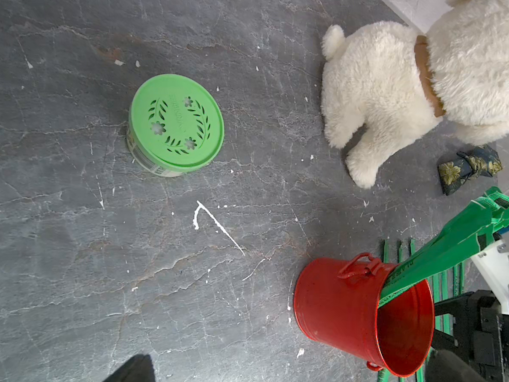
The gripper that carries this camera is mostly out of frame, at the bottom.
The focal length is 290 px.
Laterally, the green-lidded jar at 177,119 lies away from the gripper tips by 8.4 cm left.
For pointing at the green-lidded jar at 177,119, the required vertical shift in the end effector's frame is up.
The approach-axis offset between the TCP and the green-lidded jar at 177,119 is 15.7 cm.
